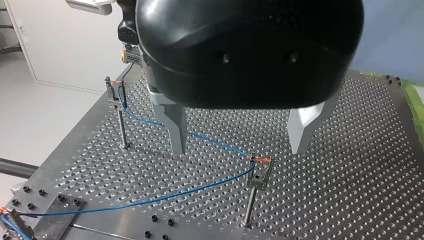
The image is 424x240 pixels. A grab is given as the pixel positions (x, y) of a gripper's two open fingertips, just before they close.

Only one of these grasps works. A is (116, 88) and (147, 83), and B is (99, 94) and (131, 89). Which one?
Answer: B

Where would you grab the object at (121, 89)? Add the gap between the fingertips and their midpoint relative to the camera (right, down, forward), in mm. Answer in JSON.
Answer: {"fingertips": [[93, 92], [137, 96]], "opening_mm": 81, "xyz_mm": [-185, -65, 563]}

